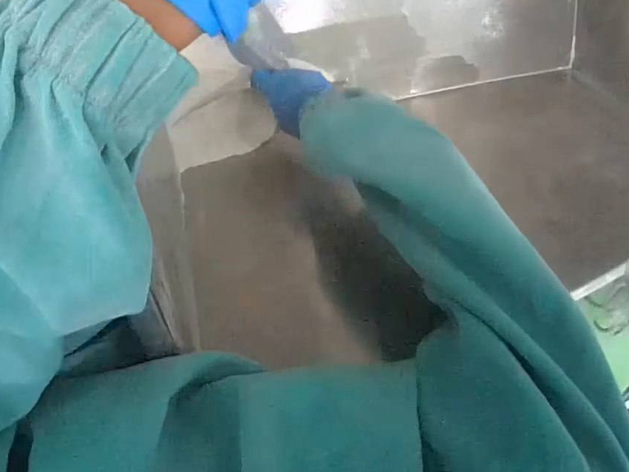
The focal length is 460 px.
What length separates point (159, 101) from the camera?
4.43 inches

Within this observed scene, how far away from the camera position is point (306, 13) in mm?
554

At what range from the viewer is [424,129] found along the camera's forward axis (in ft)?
1.179

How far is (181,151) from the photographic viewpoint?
0.559 metres

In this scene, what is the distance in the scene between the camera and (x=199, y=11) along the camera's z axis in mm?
101

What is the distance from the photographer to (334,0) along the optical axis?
1.831 ft

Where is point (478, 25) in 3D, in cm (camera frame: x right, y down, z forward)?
(27.9, -31.5, 63.0)

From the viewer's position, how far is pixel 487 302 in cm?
26.4

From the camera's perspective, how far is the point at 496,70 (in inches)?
27.39

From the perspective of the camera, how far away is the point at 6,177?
91 millimetres
